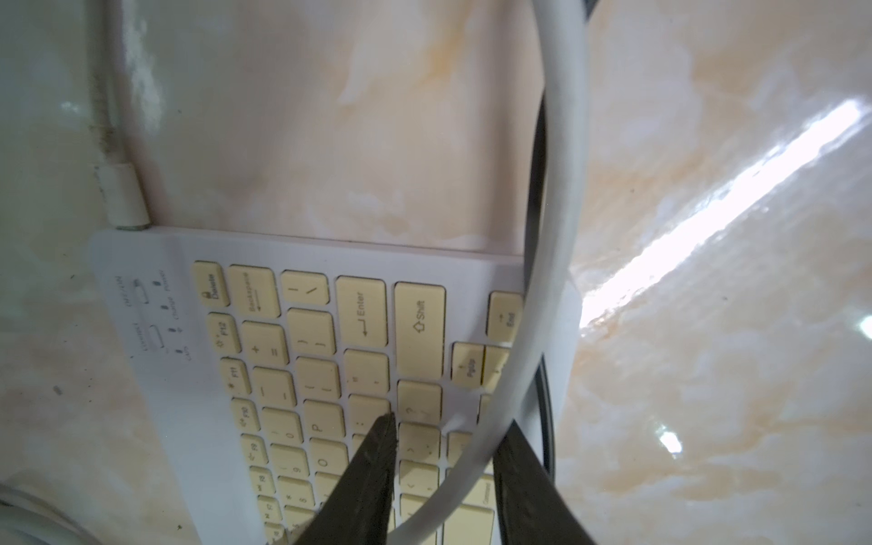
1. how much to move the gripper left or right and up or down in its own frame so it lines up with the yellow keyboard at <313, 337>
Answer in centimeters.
3.9 centimeters left and 2.5 centimeters up
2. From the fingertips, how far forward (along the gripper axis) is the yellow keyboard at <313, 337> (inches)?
0.5 inches
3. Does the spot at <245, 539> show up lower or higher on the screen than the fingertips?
lower
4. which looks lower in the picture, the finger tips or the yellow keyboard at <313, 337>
the finger tips
